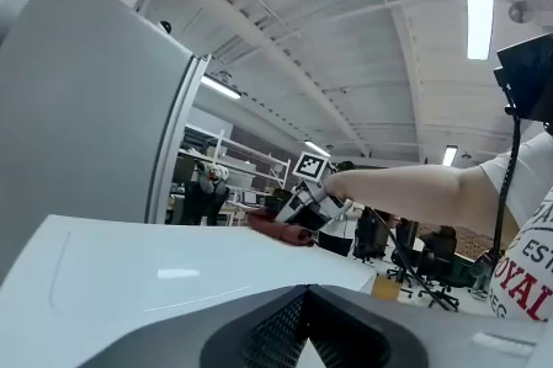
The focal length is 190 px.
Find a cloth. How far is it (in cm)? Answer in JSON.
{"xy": [259, 220], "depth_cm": 42.1}
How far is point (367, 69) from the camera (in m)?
2.087
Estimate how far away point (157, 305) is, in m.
0.104
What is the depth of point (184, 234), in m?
0.269
